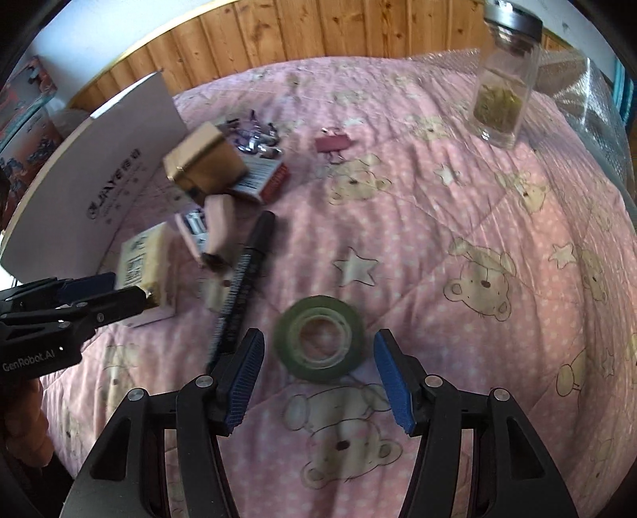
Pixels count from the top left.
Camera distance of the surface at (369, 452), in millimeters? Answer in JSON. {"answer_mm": 100}
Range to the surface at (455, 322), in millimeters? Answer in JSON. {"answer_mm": 126}
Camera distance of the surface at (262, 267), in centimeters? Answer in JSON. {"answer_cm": 16.1}
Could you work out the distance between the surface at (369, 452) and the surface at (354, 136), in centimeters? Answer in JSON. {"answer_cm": 26.3}
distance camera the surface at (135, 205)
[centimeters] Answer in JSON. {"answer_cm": 22.9}
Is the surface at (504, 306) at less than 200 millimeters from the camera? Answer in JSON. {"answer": true}
